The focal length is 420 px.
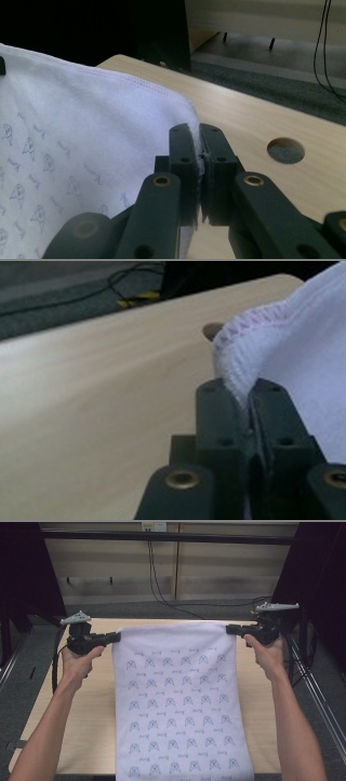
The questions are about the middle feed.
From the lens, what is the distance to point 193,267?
140.2 centimetres

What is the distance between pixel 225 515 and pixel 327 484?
20 mm

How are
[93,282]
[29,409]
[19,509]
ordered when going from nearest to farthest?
[19,509] < [29,409] < [93,282]

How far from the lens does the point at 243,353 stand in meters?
0.120

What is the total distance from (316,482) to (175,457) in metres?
0.029

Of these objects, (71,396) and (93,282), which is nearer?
(71,396)

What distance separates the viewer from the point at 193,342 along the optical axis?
466 mm

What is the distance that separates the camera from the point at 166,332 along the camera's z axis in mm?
471

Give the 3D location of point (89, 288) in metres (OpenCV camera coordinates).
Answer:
(-0.347, -0.427, 1.765)

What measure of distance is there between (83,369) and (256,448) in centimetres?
32.8

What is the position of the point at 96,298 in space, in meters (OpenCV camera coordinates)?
(-0.308, -0.378, 1.726)

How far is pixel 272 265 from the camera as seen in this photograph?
130.1 centimetres

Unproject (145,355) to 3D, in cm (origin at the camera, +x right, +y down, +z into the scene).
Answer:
(-2.8, -3.6, 43.1)

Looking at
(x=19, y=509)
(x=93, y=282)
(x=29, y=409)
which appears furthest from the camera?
(x=93, y=282)

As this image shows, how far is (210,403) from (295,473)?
26 mm

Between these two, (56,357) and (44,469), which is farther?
(56,357)

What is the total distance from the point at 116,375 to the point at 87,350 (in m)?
0.045

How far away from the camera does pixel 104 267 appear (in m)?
1.981

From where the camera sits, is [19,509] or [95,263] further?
[95,263]

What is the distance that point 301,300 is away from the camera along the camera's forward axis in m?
0.164

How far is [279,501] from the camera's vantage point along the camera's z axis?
77 millimetres

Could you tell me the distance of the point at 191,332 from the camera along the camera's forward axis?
1.579 ft
